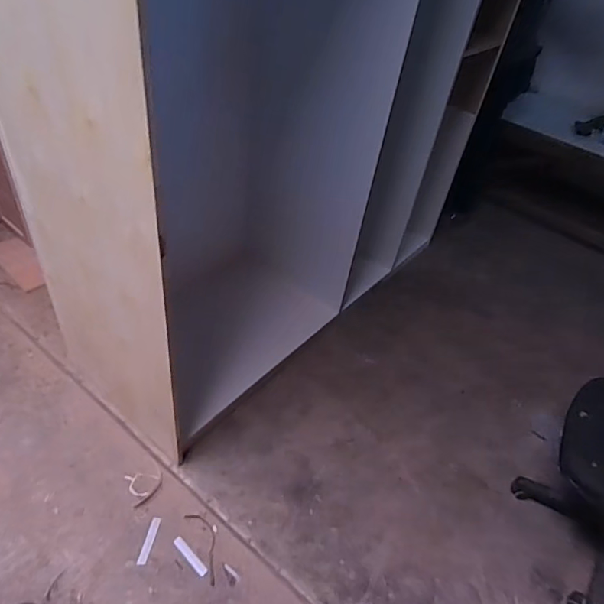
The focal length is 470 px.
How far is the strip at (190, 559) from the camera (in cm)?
136.9
